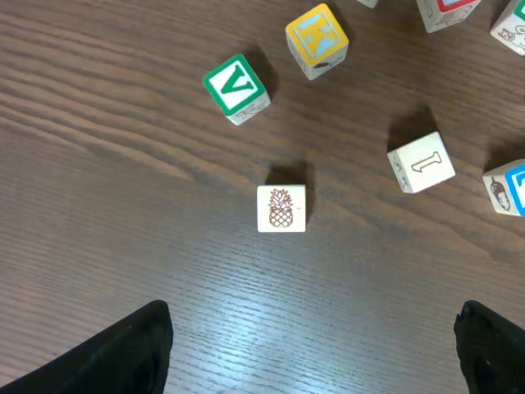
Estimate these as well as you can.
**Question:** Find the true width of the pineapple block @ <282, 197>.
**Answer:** ~3.0cm

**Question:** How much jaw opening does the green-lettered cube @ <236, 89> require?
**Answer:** ~3.0cm

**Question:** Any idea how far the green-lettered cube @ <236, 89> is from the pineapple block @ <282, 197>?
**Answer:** ~7.3cm

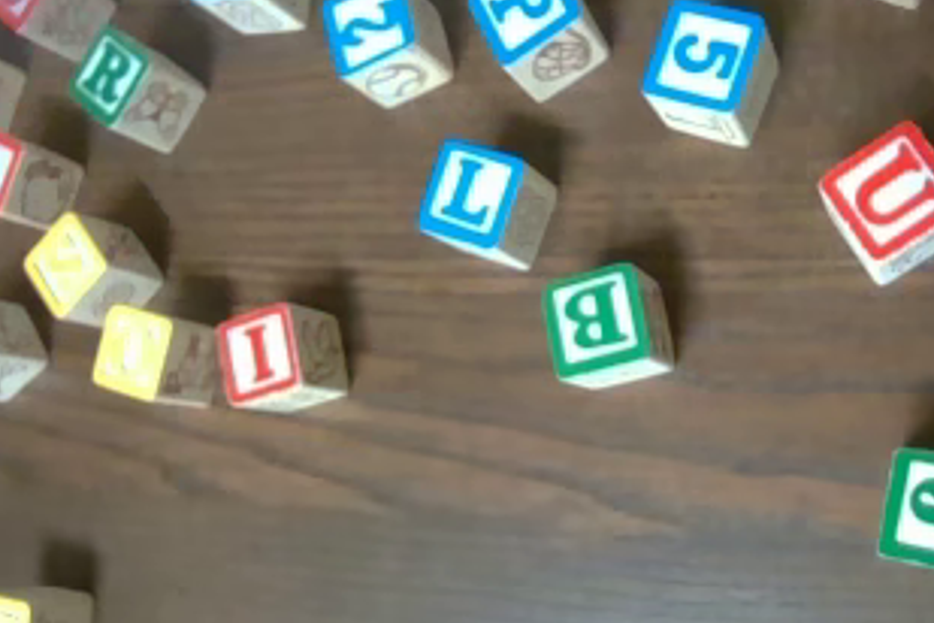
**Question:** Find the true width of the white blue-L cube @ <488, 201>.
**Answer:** ~3.9cm

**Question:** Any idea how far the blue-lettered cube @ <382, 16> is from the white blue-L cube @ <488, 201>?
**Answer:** ~7.7cm

